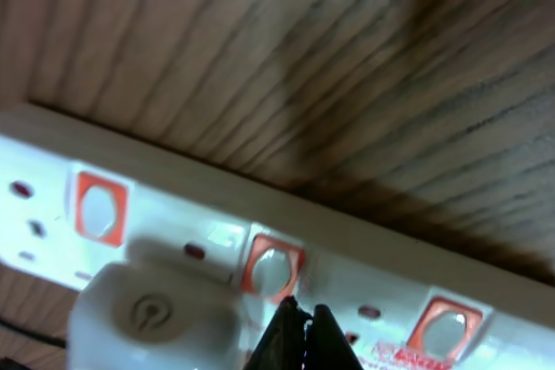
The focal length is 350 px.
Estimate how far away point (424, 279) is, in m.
0.098
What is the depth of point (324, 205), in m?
0.113
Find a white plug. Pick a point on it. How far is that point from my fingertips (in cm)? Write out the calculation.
Where the fingertips would meet: at (310, 321), depth ≈ 9.5 cm
White plug: at (154, 313), depth ≈ 9.9 cm
Forward = object depth - fingertip depth = 9.9 - 9.5 = 0.4 cm
Right of the fingertips ≈ -4.5 cm
Down from the fingertips ≈ -0.1 cm
Straight-line distance = √(forward² + right² + down²) = √(0.4² + (-4.5)² + (-0.1)²) = 4.5 cm
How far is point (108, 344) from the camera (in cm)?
9.5
